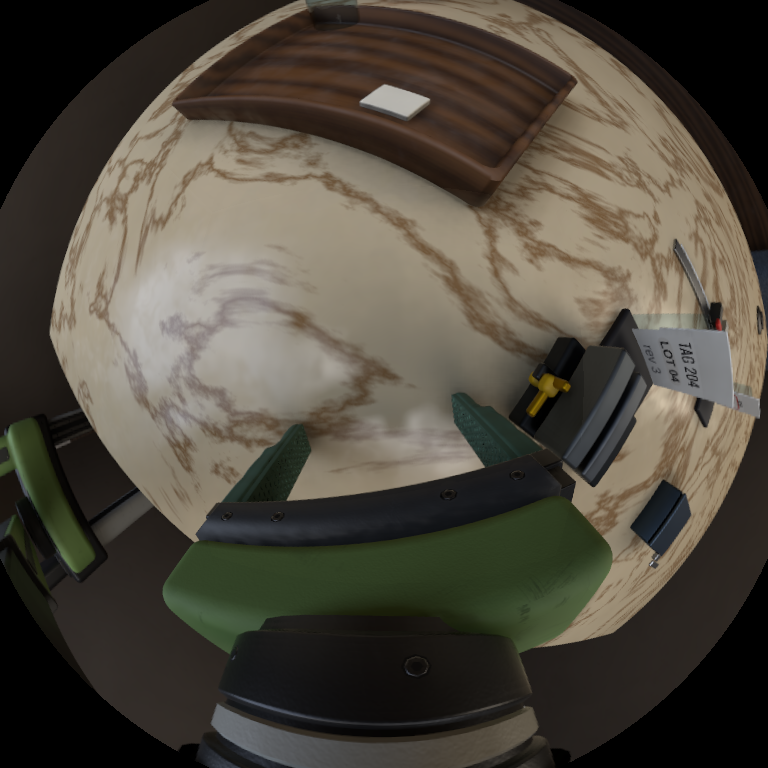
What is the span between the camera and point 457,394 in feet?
0.567

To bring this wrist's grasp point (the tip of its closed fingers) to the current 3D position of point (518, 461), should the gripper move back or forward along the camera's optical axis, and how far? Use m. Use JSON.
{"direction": "back", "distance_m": 0.115}

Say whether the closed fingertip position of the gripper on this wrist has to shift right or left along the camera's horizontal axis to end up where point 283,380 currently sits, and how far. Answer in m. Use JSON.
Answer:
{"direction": "left", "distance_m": 0.072}

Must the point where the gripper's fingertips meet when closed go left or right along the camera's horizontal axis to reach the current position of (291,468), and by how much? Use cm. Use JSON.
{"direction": "left", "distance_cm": 5.4}

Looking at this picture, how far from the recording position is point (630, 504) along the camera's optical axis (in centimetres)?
19.9

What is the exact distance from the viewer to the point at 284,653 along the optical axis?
0.019 m

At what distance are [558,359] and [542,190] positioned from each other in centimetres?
15.4

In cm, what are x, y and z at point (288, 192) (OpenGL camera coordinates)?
(-7.8, 15.6, -15.5)

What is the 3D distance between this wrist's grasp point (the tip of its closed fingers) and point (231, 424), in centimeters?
12.9

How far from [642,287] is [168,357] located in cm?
48.8

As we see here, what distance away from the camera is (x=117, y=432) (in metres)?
0.205

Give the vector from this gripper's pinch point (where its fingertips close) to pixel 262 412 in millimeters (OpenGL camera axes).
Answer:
(-94, 7, -5)

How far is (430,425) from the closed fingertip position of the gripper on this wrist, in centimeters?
3.9

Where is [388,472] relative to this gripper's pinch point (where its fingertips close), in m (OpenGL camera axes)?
(0.008, -0.040, -0.010)

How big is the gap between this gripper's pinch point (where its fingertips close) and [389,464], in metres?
0.035

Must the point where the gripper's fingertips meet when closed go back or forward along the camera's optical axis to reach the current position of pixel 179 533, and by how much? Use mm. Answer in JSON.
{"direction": "forward", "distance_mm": 948}

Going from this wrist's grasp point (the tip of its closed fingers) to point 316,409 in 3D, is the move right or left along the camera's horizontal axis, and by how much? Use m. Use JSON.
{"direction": "left", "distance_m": 0.047}

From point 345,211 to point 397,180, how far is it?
0.049 metres

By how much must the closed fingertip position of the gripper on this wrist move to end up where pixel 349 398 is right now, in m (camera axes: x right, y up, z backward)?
(-0.021, 0.019, 0.000)

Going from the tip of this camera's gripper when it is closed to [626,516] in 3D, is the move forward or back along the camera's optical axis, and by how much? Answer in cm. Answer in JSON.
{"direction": "forward", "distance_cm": 1.9}
